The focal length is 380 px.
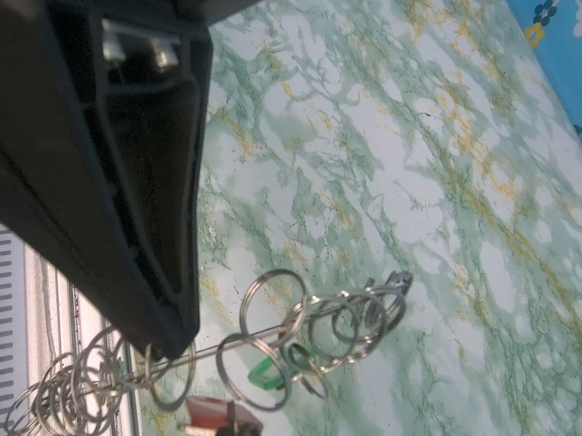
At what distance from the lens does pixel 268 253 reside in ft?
1.466

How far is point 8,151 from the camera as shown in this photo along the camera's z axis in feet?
0.206

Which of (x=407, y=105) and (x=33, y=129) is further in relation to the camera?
(x=407, y=105)

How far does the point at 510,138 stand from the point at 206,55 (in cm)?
63.7

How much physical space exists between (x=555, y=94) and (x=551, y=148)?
4.43 inches

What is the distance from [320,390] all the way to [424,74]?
18.46 inches

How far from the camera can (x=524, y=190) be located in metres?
0.604

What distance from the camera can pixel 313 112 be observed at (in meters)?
0.542

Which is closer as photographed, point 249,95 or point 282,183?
point 282,183

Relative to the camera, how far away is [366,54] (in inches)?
24.08

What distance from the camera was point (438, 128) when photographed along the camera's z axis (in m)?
0.600

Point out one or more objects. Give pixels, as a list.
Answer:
- red key tag (207, 410)

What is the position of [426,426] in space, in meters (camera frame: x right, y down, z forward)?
(0.142, 0.211, 0.434)

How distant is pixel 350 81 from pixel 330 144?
0.365ft

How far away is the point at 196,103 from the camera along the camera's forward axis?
0.339ft

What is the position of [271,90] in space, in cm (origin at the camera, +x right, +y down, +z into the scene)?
(-2.9, -16.5, 53.4)

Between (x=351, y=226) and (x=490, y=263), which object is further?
(x=490, y=263)

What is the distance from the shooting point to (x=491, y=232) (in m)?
0.559
